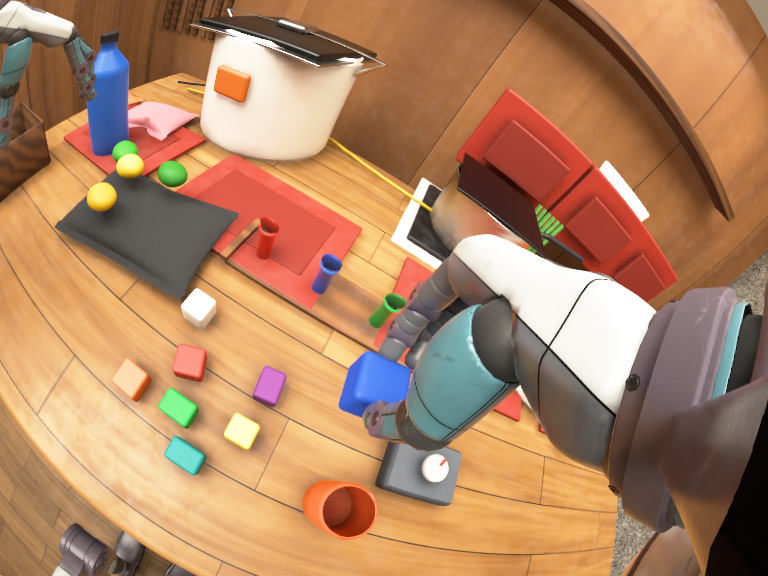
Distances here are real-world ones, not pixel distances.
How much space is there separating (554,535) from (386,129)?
1.481 m

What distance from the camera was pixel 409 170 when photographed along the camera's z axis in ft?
4.071

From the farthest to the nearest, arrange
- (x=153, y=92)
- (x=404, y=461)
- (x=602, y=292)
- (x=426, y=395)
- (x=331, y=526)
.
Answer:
(x=153, y=92) → (x=404, y=461) → (x=331, y=526) → (x=426, y=395) → (x=602, y=292)

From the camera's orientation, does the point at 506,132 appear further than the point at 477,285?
Yes

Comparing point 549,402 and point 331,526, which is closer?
point 549,402

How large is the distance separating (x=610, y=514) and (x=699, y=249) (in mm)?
1368

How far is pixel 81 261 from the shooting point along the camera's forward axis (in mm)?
317

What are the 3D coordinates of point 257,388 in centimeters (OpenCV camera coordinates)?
(-17.1, 13.6, 35.9)

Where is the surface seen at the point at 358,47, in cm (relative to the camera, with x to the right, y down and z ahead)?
(-7.1, -66.6, 62.6)

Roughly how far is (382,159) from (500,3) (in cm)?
85.1

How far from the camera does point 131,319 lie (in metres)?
0.333

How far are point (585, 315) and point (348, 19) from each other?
4.334ft

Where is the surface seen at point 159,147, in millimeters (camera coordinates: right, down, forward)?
(-535, -335, 504)

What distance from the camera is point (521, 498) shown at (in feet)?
1.502

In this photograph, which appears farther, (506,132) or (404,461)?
(506,132)

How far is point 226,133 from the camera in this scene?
57.4cm

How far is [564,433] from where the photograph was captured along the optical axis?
0.202ft

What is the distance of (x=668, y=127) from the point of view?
2.185ft

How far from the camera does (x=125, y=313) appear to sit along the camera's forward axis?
332 millimetres

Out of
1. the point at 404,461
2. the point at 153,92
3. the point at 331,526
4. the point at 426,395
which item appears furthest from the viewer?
the point at 153,92

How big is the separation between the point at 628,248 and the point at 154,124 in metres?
1.564

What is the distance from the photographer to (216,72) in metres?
0.471

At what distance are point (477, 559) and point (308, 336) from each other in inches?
20.21
